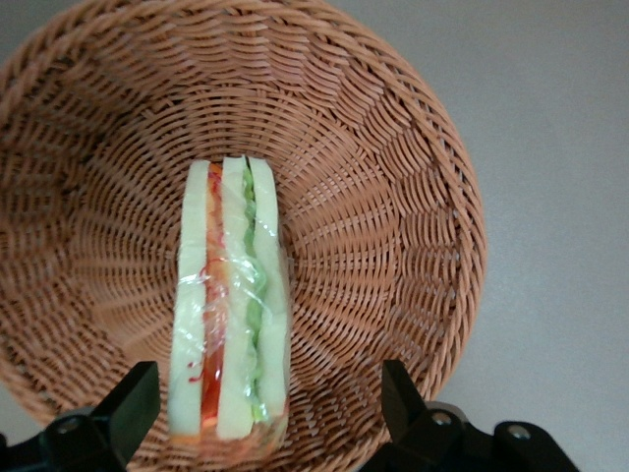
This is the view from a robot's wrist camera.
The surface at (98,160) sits 237 millimetres from the camera.
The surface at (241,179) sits 203 millimetres from the camera.
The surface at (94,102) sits 216 millimetres from the camera.
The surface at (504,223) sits 255 millimetres from the camera.
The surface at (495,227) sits 256 millimetres from the camera.
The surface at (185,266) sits 171 millimetres from the camera.
